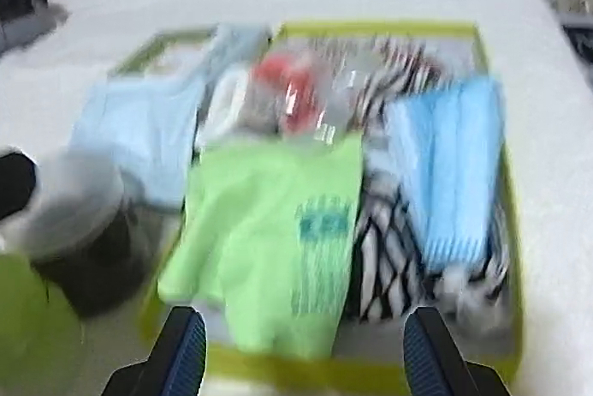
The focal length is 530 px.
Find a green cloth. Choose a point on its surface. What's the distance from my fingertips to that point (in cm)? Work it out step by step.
Where the fingertips would meet: pixel (304, 333), depth: about 12.9 cm
Green cloth: pixel (267, 234), depth: about 20.3 cm
Forward = object depth - fingertip depth = 20.3 - 12.9 = 7.4 cm
Right of the fingertips: about -1.4 cm
Down from the fingertips: about -1.9 cm
Distance = sqrt(forward^2 + right^2 + down^2) = sqrt(7.4^2 + (-1.4)^2 + (-1.9)^2) = 7.8 cm
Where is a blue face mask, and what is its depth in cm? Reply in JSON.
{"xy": [442, 134], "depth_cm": 21.4}
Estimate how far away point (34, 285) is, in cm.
20.1
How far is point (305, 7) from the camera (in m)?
0.51
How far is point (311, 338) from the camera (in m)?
0.19
